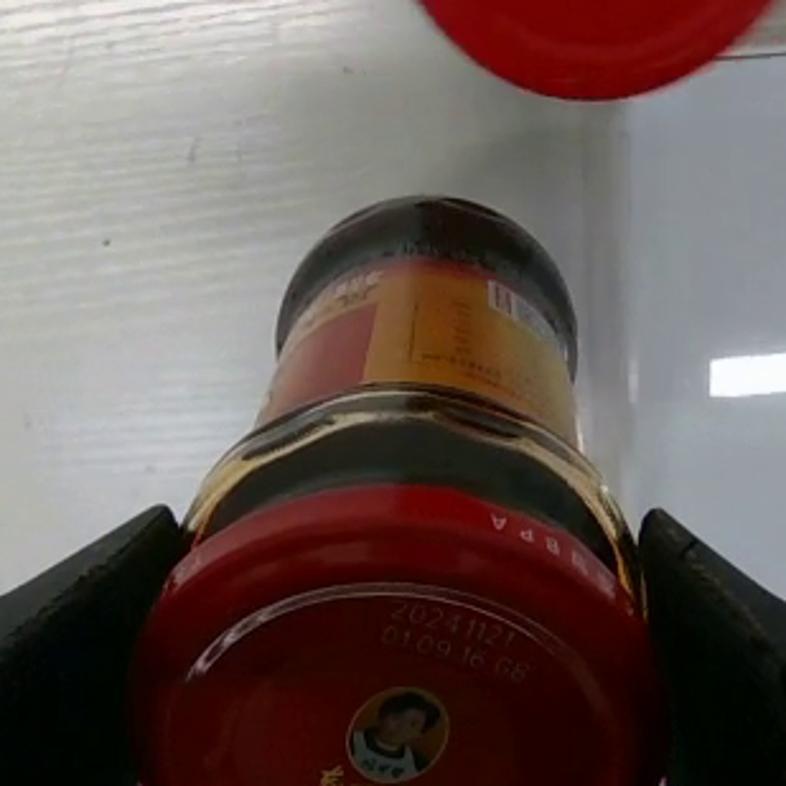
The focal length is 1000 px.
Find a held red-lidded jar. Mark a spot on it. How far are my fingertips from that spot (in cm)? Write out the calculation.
Where the fingertips would meet: at (404, 523), depth ≈ 14.9 cm
Held red-lidded jar: at (398, 682), depth ≈ 11.3 cm
Forward = object depth − fingertip depth = 11.3 − 14.9 = -3.6 cm
Right of the fingertips ≈ 0.1 cm
Down from the fingertips ≈ 1.4 cm
Distance = √(forward² + right² + down²) = √((-3.6)² + 0.1² + 1.4²) = 3.9 cm
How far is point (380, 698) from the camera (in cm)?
11.4
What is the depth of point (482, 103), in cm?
28.4
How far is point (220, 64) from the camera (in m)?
0.277
